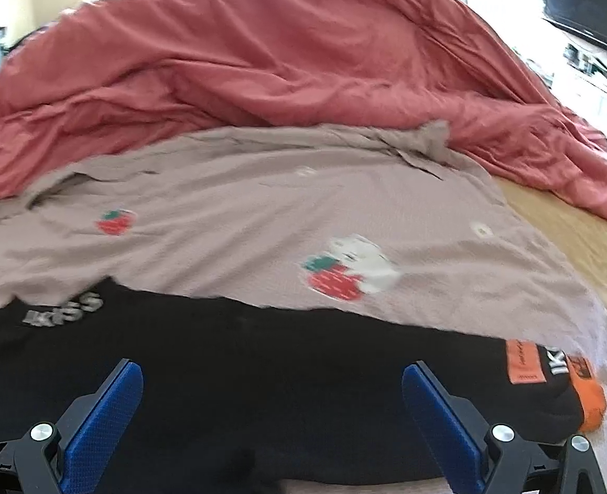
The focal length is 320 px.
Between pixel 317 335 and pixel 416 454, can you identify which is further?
pixel 317 335

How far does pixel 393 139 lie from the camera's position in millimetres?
536

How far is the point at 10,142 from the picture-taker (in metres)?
0.381

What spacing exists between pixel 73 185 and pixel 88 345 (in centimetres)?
32.8

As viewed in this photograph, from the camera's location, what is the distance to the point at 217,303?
283mm

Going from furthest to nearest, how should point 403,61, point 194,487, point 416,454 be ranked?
point 403,61
point 416,454
point 194,487

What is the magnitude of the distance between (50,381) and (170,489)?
148mm

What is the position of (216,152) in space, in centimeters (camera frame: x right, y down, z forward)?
(-13.6, -15.2, 48.5)

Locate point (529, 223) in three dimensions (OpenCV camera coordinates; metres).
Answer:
(0.366, -0.045, 0.426)

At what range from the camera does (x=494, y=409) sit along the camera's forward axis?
0.681 feet

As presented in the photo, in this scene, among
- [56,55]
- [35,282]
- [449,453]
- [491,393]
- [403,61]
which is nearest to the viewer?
[449,453]

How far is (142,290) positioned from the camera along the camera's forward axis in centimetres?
29.8

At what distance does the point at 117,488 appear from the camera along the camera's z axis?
0.485ft

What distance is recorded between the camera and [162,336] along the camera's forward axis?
0.819 feet

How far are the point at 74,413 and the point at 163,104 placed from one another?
559 mm

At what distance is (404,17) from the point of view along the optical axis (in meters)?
0.616

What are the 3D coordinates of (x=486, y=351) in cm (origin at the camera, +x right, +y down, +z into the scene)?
(17.4, 9.2, 25.4)

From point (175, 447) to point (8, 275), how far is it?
0.327m

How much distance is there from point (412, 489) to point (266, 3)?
28.58 inches

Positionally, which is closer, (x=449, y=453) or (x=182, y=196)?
(x=449, y=453)

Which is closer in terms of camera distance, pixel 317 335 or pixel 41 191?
pixel 317 335

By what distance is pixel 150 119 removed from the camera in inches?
20.07

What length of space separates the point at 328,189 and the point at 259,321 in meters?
0.236
